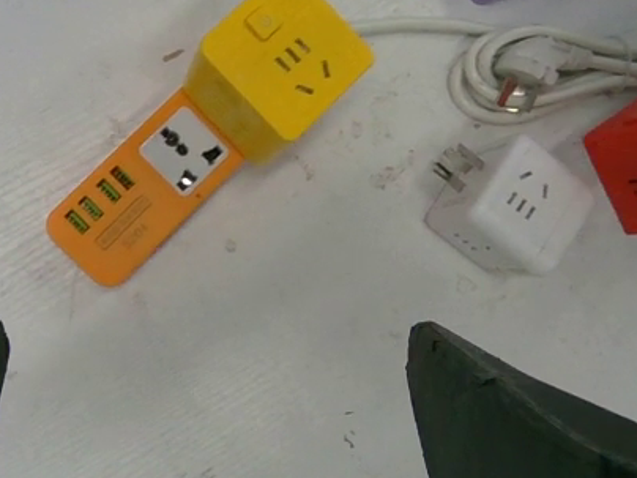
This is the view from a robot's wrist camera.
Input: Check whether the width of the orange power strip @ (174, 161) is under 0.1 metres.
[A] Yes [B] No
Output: [A] Yes
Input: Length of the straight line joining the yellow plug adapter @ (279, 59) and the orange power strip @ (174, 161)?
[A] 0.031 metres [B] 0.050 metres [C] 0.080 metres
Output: [C] 0.080 metres
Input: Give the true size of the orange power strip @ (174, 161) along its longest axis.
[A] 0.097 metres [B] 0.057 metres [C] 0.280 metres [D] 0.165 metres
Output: [A] 0.097 metres
